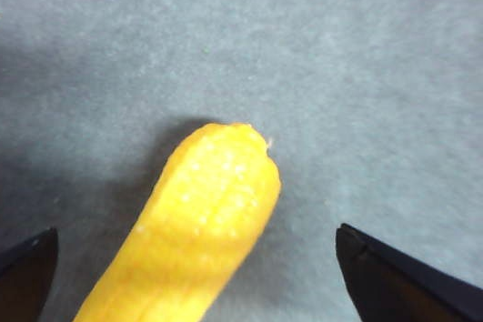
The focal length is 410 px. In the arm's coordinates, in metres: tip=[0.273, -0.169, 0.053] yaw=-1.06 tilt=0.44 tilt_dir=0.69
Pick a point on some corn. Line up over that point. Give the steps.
Corn: pixel (184, 266)
Spot straight below the gripper: (199, 239)
Error right in the picture ≈ -0.005 m
Error up in the picture ≈ -0.009 m
Picture right, in the arm's axes = (cos(yaw), sin(yaw)) = (cos(-1.06), sin(-1.06)) = (0.489, -0.872)
Picture up, in the arm's axes = (-sin(yaw), cos(yaw)) = (0.872, 0.489)
Move = error right × picture right + error up × picture up = -0.005 × (0.489, -0.872) + (-0.009) × (0.872, 0.489) = (-0.010, 0.000) m
New position = tip + move = (0.273, -0.169) + (-0.010, 0.000) = (0.263, -0.169) m
Distance to move = √((-0.010)² + 0.000²) = 0.010 m
Already lined up (within 0.02 m)? 0.010 < 0.02, so yes
